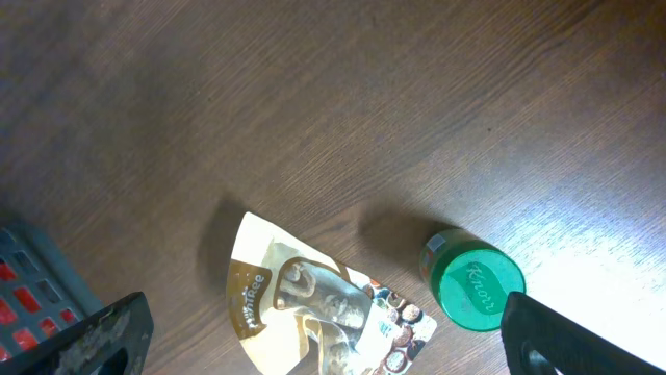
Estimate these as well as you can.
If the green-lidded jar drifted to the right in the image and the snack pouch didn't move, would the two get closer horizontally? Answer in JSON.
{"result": "no"}
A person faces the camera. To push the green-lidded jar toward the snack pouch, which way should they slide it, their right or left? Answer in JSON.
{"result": "right"}
